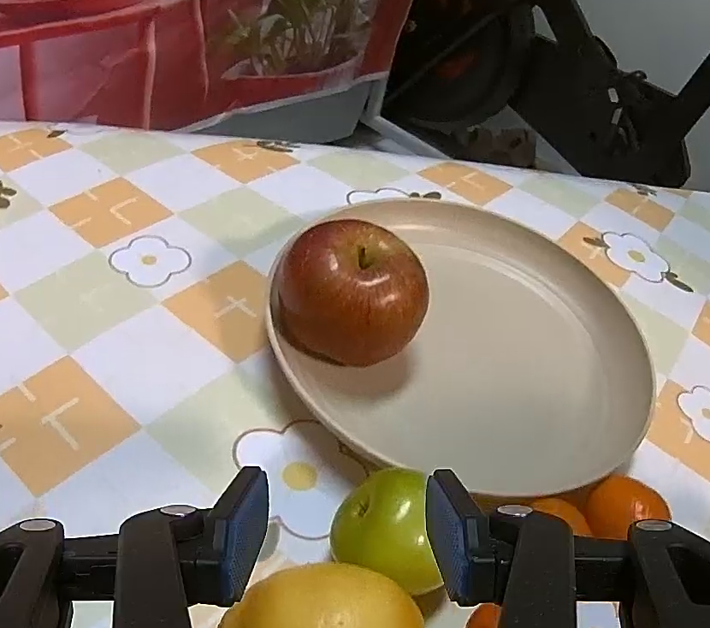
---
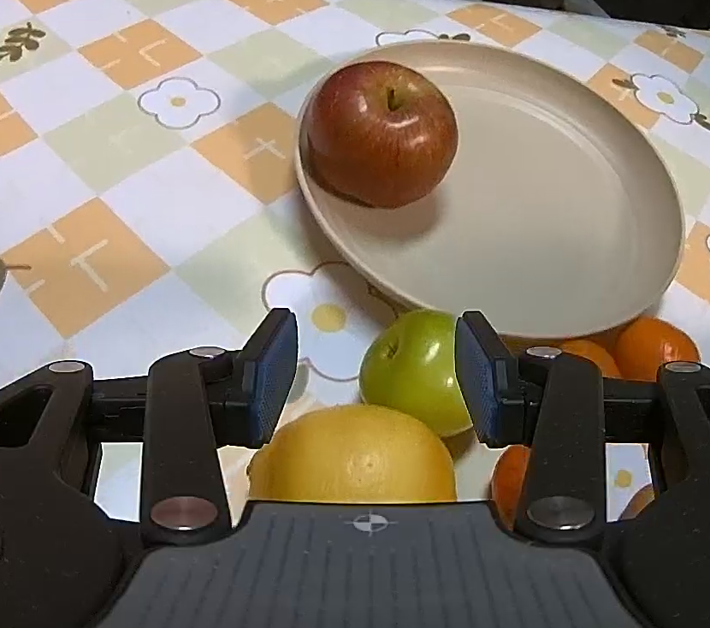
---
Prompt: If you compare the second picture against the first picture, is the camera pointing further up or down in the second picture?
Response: down

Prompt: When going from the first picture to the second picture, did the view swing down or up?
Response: down

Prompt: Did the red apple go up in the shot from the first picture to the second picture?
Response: yes

